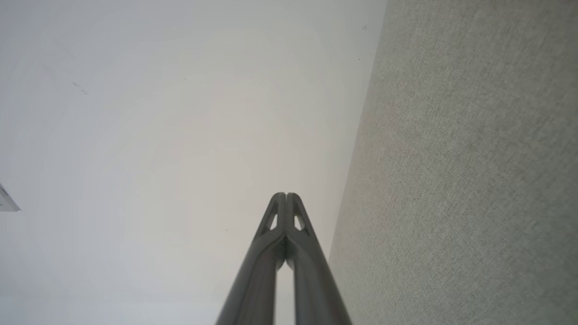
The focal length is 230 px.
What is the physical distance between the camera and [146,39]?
1.519ft

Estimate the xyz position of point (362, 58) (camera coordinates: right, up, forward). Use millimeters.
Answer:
(171, 239, 542)

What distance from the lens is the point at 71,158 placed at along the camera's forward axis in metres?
0.548

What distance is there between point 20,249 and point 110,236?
0.895 ft

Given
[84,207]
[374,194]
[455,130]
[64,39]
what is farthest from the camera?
[84,207]

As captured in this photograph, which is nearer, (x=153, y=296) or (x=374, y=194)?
(x=374, y=194)

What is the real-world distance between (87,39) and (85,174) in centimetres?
31.7

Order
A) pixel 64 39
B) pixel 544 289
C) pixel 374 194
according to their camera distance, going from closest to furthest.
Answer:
pixel 544 289, pixel 374 194, pixel 64 39

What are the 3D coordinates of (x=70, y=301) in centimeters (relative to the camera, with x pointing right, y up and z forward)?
(-72.0, -46.0, 74.0)

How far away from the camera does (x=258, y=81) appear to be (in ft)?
1.674

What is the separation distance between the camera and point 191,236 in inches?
26.83

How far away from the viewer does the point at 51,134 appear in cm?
51.9

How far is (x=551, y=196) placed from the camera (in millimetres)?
109

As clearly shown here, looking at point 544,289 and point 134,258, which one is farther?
point 134,258

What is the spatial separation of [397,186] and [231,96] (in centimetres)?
40.0

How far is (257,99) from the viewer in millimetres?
524

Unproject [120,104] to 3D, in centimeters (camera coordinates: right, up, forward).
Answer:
(-37.3, 12.8, 51.1)

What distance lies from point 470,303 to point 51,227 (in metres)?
0.904

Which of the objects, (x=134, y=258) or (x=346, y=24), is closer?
(x=346, y=24)

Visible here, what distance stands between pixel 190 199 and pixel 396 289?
535 millimetres

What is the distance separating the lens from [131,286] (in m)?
0.740

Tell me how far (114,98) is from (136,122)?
0.066 m

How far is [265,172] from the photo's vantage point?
1.977 feet
